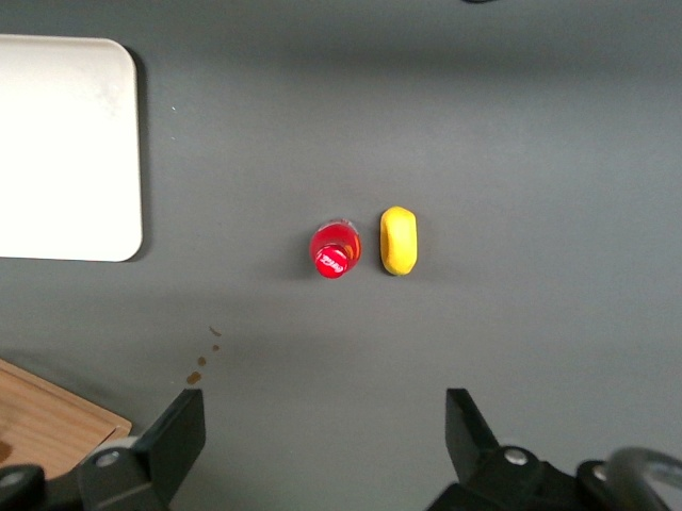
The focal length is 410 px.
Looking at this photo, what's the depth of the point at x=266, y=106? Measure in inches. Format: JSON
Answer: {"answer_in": 19.6}
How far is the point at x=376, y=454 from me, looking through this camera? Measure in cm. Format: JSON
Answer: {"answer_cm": 57.0}
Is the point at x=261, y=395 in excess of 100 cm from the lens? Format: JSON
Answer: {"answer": false}
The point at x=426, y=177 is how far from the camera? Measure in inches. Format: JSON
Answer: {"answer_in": 20.1}
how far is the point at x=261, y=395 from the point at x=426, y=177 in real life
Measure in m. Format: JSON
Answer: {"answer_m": 0.363}
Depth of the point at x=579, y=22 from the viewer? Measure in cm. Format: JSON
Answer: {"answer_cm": 48.2}
